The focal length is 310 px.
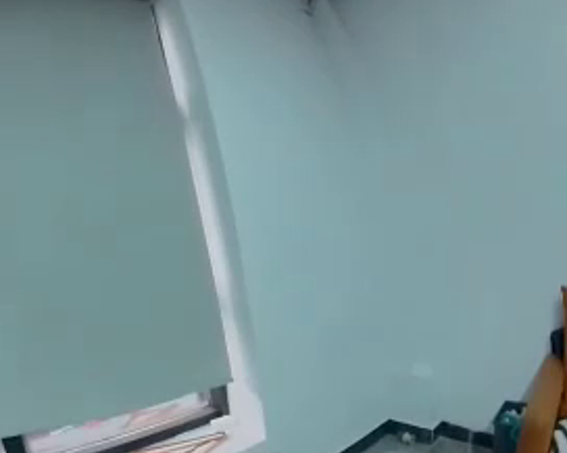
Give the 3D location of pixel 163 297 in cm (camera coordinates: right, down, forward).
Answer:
(-43.9, 25.6, 110.6)

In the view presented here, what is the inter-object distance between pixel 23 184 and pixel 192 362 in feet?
3.062

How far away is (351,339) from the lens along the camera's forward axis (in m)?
1.542

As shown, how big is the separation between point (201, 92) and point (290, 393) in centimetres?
128.6

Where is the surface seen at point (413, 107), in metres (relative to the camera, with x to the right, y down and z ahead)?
(0.705, -0.634, 1.792)

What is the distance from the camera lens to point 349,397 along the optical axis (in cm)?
147.7

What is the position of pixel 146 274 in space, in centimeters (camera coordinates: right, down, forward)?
(-49.4, 16.3, 108.5)

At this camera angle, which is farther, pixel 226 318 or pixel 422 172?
pixel 422 172

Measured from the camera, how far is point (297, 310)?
1.322 m

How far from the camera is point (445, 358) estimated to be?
5.394 ft

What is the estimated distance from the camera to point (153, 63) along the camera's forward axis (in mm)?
1375

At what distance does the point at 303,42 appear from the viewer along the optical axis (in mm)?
1902

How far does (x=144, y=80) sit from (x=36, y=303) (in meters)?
1.066

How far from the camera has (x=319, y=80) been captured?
1.881 m

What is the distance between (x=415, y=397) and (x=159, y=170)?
179.8 cm

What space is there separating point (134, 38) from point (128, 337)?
1360 mm

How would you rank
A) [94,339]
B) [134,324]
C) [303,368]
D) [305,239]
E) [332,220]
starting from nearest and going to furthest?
[94,339] → [134,324] → [303,368] → [305,239] → [332,220]

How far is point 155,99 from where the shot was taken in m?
1.324

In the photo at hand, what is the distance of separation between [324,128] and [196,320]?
1.177 m

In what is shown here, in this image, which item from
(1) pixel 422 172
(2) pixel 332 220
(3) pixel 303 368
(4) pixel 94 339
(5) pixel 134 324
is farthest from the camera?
(1) pixel 422 172

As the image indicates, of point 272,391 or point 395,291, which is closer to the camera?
point 272,391

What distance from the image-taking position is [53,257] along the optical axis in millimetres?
870

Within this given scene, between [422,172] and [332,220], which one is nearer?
[332,220]
